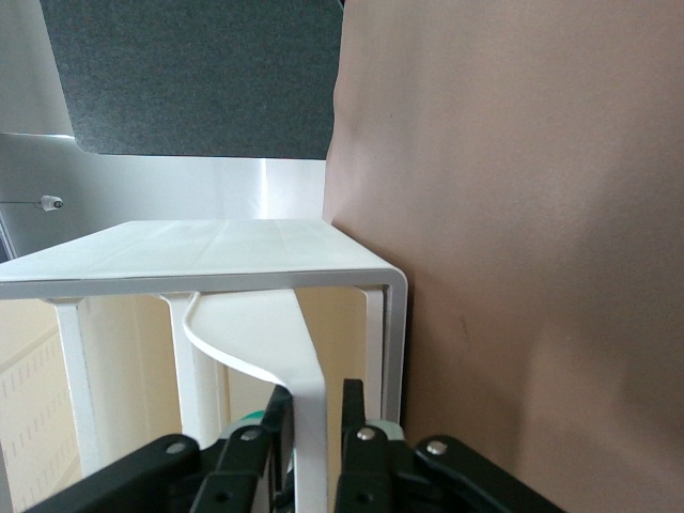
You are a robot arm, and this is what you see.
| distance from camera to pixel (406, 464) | 4.4 inches |
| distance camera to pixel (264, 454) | 4.3 inches |
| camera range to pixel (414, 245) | 11.5 inches |
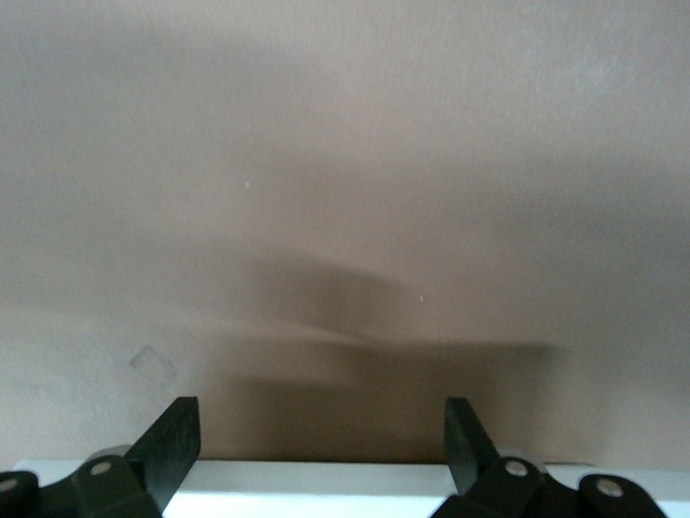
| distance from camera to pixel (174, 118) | 6.8 inches |
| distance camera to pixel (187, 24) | 6.2 inches |
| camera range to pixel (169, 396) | 9.5 inches |
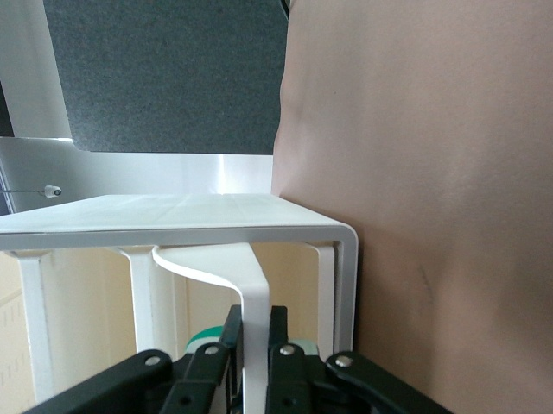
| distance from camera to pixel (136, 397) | 4.0 inches |
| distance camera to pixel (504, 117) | 4.8 inches |
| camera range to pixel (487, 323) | 5.1 inches |
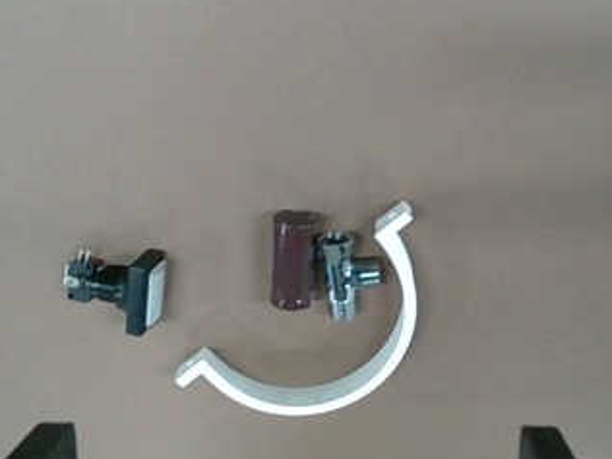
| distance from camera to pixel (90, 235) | 20.1 inches |
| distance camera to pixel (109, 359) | 21.4 inches |
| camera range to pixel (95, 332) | 21.1 inches |
